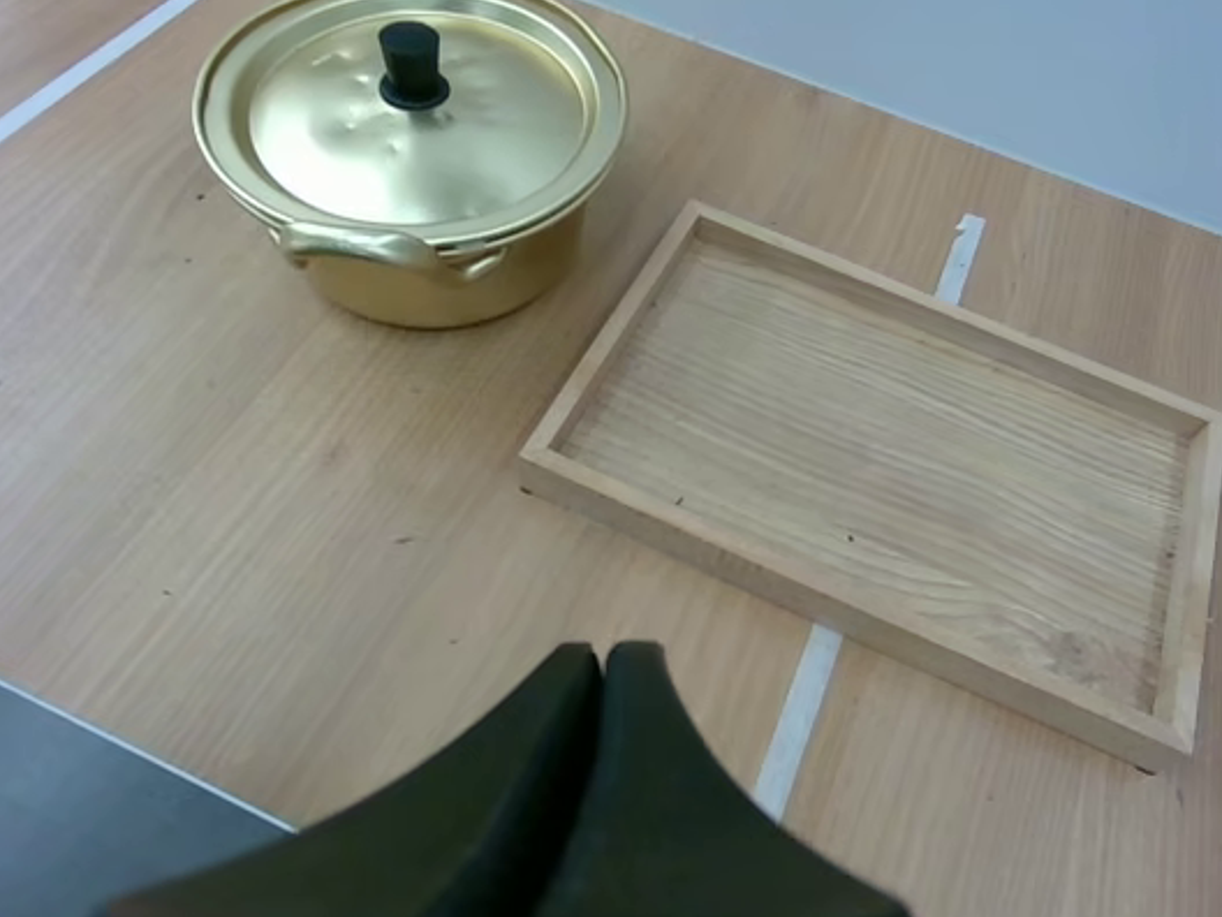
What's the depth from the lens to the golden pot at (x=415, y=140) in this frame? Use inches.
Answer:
about 14 inches
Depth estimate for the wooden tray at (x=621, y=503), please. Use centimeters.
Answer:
about 33 centimeters
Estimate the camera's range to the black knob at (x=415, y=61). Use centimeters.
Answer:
about 34 centimeters
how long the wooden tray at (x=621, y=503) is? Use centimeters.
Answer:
about 26 centimeters
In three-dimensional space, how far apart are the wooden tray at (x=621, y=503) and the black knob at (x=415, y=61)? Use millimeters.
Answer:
about 185 millimeters
